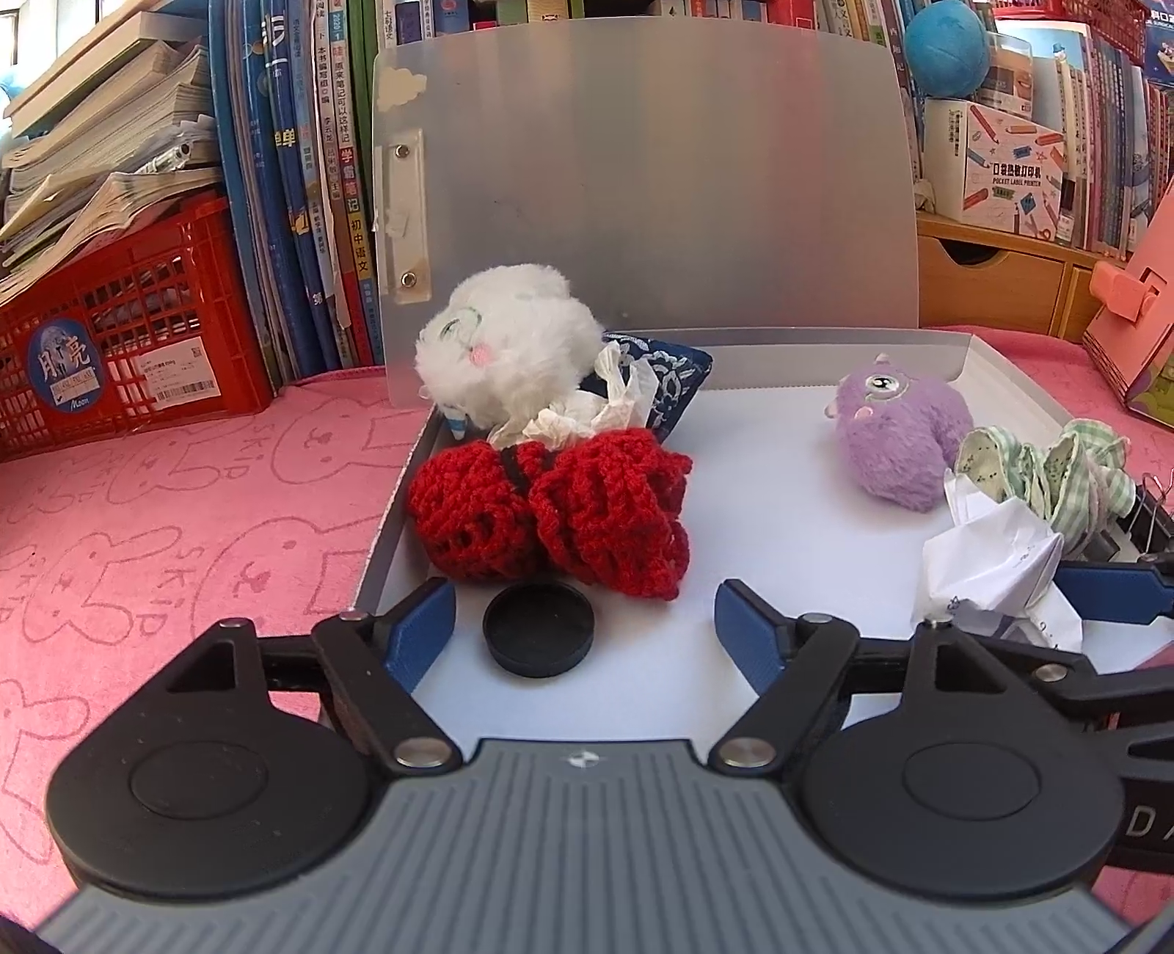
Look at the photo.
In reality, the round black plastic cap is 1.3 inches wide.
From where the picture was taken, the round black plastic cap is about 6.3 inches away.
Between the red crocheted bow and the shallow white cardboard tray, the lens is nearest to the red crocheted bow.
